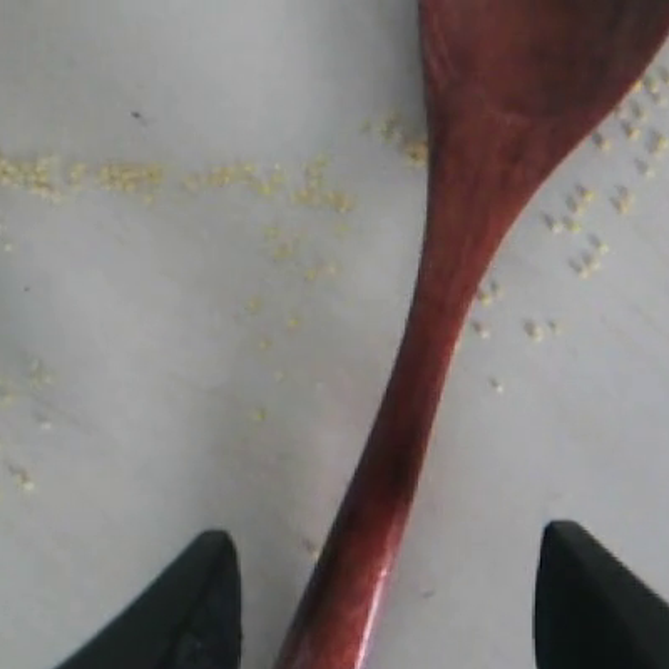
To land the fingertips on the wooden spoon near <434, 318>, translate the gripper 0.3 inches to the right, 1.2 inches up and 1.1 inches forward.
